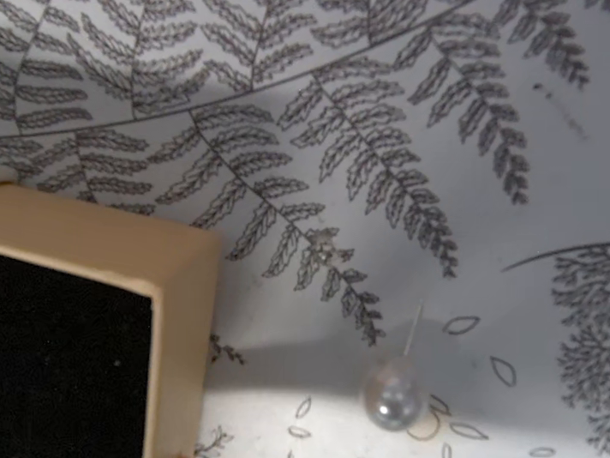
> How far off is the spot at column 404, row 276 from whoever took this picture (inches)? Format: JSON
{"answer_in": 4.5}
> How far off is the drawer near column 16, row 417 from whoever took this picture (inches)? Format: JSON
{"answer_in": 3.9}
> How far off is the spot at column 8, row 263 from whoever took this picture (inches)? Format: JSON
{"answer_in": 3.6}
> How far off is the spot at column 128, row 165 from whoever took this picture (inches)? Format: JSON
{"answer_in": 4.5}
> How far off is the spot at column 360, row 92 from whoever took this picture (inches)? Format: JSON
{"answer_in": 4.2}
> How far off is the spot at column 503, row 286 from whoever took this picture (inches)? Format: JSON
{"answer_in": 4.4}
